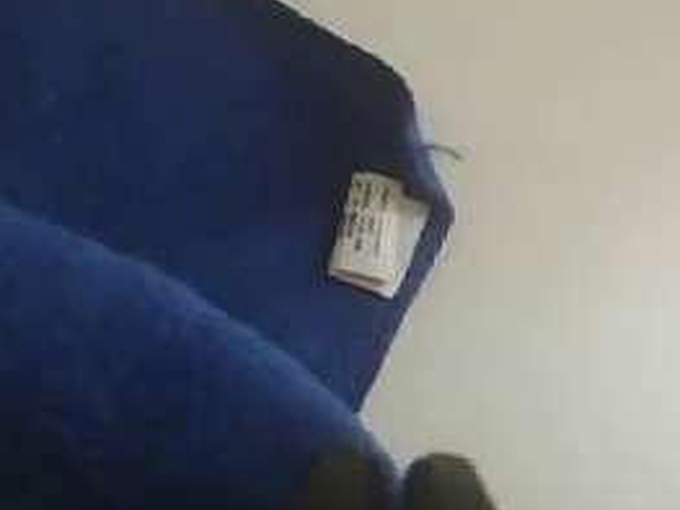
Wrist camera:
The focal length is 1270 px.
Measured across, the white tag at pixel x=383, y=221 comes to 1.9 centimeters.
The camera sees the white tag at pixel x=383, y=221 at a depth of 31.0 centimeters.
